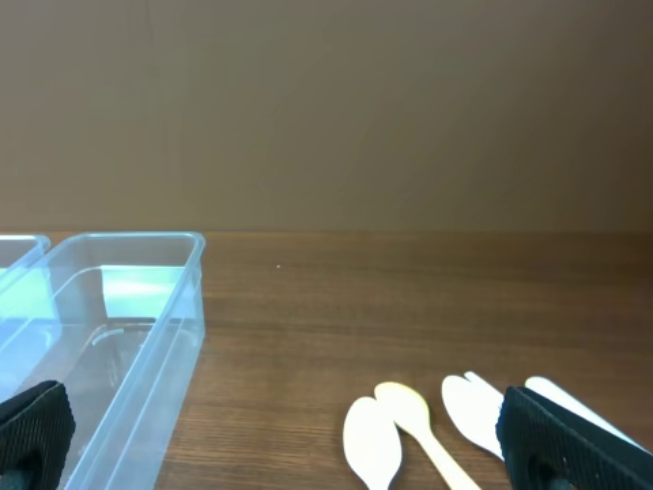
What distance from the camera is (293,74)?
532 millimetres

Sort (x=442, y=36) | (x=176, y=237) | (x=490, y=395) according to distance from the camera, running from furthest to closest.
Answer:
1. (x=442, y=36)
2. (x=176, y=237)
3. (x=490, y=395)

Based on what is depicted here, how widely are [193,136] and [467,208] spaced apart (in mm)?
377

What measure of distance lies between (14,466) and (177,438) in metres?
0.254

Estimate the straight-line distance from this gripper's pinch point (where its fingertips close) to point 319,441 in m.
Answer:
0.234

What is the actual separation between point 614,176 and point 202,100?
1.739 feet

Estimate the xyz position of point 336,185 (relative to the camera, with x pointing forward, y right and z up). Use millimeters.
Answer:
(598, 12, 80)

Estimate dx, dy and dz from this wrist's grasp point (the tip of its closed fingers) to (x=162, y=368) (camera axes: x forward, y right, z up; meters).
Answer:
(0.186, -0.098, -0.046)

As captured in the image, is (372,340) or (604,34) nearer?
(372,340)

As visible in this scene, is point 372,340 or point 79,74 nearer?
point 372,340

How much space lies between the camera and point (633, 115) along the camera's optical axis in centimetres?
55.3

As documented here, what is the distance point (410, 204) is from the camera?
610 mm

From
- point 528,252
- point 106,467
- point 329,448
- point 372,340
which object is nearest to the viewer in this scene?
point 106,467

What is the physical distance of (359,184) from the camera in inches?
23.51

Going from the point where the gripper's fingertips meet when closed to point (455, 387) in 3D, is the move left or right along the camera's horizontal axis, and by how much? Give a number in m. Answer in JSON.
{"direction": "right", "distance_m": 0.104}

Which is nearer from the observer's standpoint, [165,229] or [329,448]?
[329,448]

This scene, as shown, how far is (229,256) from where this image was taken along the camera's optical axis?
55.4 cm

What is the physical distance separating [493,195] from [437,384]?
0.327 meters

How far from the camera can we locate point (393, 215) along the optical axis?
61.8 centimetres

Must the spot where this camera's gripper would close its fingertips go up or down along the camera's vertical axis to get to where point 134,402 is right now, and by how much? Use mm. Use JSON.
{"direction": "down", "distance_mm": 51}

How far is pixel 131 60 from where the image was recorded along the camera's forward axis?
0.523 meters

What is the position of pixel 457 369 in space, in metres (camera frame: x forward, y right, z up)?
(0.375, 0.107, -0.103)

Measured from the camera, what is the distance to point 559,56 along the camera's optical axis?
1.719 feet

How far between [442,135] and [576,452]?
53.1cm

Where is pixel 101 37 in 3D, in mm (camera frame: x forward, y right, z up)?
(511, -275, 254)

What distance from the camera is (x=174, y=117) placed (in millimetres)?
557

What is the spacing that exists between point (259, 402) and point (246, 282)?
7.26 inches
